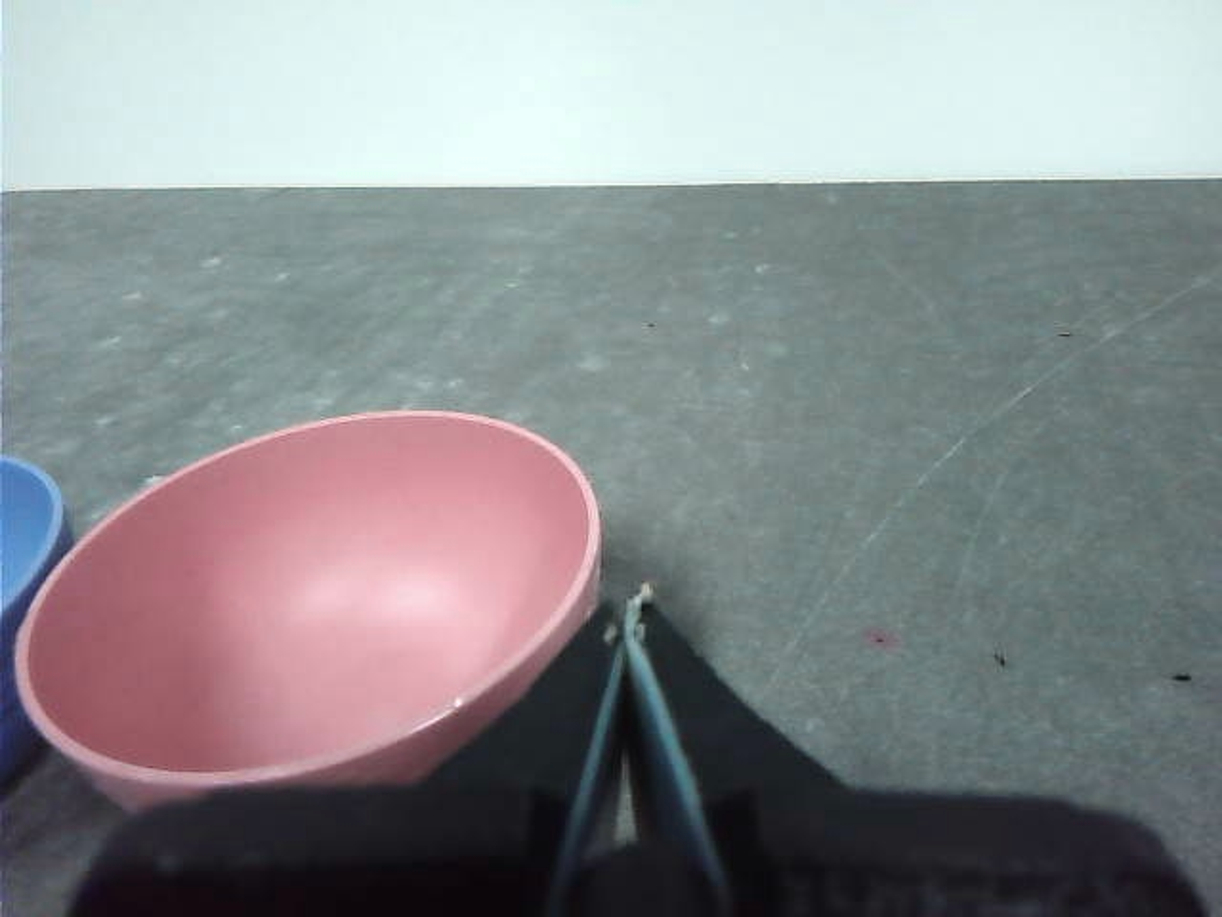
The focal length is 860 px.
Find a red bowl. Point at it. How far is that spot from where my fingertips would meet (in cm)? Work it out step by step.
Where the fingertips would meet: at (625, 622), depth ≈ 13.4 cm
Red bowl: at (316, 595), depth ≈ 30.3 cm
Forward = object depth - fingertip depth = 30.3 - 13.4 = 16.9 cm
Right of the fingertips ≈ -10.9 cm
Down from the fingertips ≈ 2.3 cm
Distance = √(forward² + right² + down²) = √(16.9² + (-10.9)² + 2.3²) = 20.2 cm
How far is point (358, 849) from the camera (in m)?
0.053
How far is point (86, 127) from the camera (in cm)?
87.1
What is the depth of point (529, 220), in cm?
70.8
